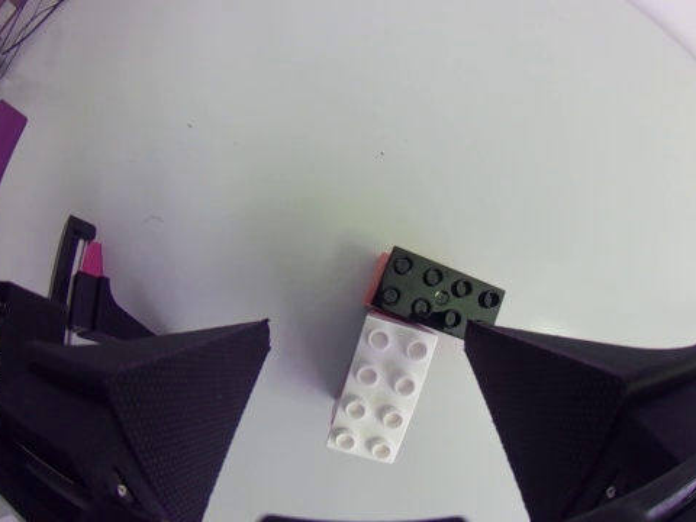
- farther from lens, the black brick at pixel x=438, y=287 or the large white brick at pixel x=384, y=384: the black brick
- lens-to-surface at x=543, y=389 distance: 6.3cm
- the surface at x=171, y=239 distance from lens: 21.4cm
